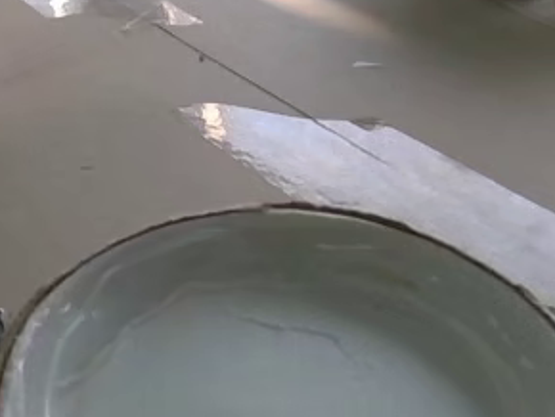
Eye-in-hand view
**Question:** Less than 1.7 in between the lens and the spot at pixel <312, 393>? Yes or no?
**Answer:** no

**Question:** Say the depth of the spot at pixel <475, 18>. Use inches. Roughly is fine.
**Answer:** Around 14 in.

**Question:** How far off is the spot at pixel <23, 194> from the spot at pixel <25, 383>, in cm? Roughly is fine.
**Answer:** The distance is about 18 cm.

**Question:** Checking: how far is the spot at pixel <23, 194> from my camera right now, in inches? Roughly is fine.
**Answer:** 9 in or so.

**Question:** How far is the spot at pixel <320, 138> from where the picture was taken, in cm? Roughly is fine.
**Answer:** Depth: 27 cm.

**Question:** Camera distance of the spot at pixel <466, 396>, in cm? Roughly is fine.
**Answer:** Around 7 cm.

